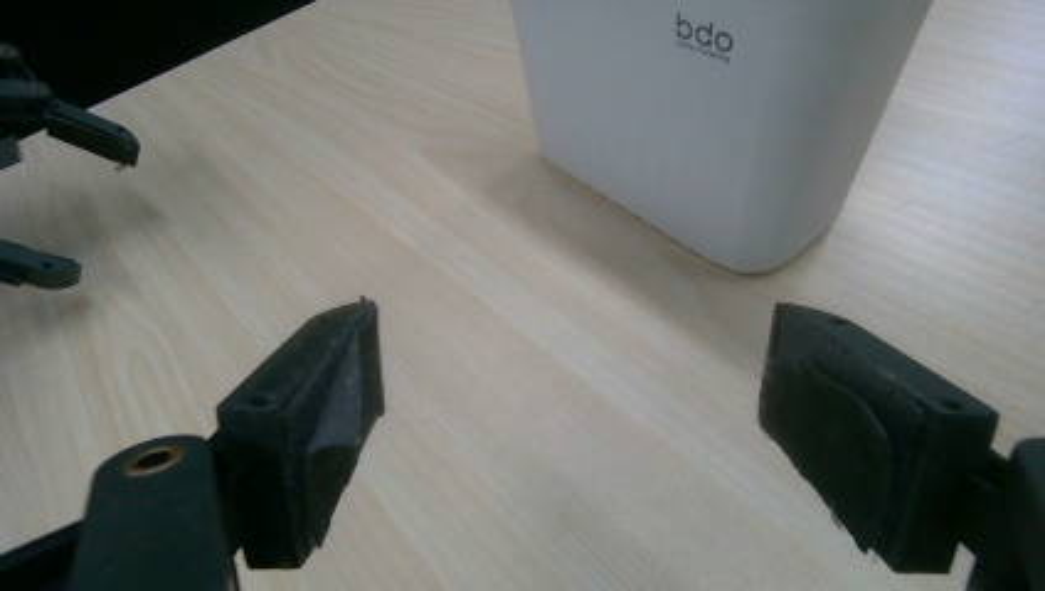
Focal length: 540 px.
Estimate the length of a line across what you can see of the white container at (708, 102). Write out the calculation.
Physical span ≈ 14.0 cm
Edges: (538, 136), (871, 136)
Span in pixels = 871 - 538 = 333 px
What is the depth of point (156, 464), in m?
0.06
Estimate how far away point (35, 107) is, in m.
0.27
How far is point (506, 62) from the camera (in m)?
0.36
